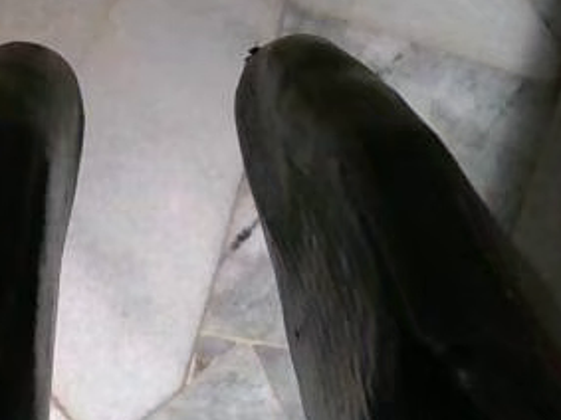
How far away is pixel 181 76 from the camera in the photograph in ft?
2.076

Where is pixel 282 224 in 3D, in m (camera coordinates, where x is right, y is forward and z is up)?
(0.000, 0.087, -0.001)

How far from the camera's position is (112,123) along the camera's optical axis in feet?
2.034

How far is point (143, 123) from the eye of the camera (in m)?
0.629

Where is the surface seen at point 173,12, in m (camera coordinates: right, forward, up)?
(-0.085, 0.621, 0.156)

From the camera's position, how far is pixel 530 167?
761 mm

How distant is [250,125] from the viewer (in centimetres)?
9.8

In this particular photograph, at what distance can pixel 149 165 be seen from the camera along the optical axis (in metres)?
0.636

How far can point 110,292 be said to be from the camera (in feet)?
2.109

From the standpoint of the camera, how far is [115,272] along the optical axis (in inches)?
25.27

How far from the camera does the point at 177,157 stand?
0.644 metres
